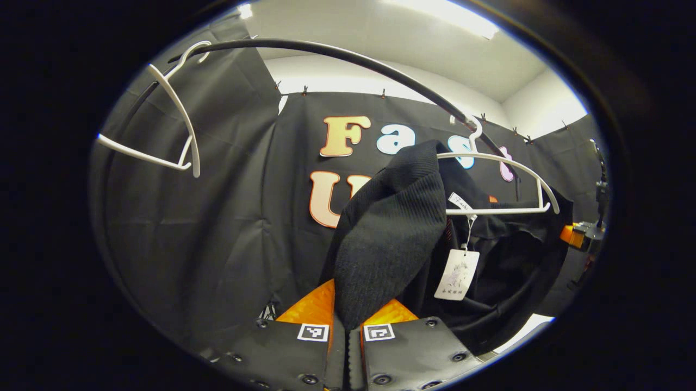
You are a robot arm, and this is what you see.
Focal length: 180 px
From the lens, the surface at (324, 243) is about 82.4 centimetres away.
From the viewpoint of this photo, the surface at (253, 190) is 83.8 centimetres away.
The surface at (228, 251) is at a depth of 66.0 centimetres.
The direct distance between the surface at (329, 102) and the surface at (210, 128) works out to 82.8 centimetres.
